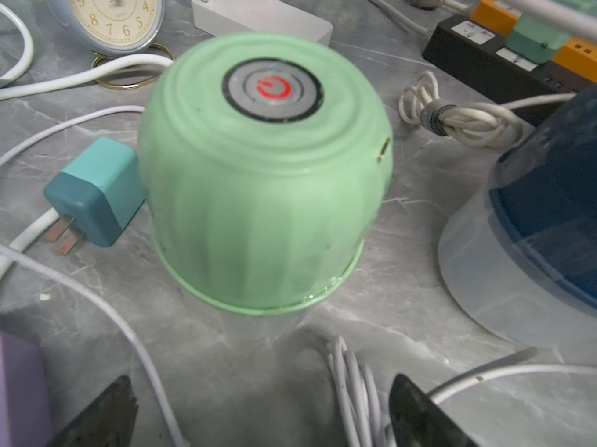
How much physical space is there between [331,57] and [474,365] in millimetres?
165

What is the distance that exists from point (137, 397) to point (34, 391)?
0.041 metres

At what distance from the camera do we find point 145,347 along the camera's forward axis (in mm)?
143

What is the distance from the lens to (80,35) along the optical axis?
0.208m

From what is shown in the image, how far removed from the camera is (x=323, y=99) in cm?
8.6

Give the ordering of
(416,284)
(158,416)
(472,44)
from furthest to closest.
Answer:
(472,44) > (416,284) > (158,416)

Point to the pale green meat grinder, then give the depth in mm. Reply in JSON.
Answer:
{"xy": [260, 176], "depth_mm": 72}

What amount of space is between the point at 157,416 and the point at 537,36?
1.319 ft

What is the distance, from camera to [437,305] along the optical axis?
0.184 m

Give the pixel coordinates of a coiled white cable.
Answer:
[357,390]

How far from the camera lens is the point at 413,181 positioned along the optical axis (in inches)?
9.38

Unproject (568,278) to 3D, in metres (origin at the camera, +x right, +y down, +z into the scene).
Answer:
(0.109, 0.021, 0.132)

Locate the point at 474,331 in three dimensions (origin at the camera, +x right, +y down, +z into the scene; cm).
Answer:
(9.9, 5.8, 18.1)

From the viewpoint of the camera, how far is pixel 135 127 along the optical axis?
222mm

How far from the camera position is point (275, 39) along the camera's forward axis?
99 mm

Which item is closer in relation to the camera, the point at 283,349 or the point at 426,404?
the point at 426,404

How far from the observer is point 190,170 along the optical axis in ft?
0.236

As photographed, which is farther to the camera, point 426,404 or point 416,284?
point 416,284

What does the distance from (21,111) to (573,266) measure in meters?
0.351
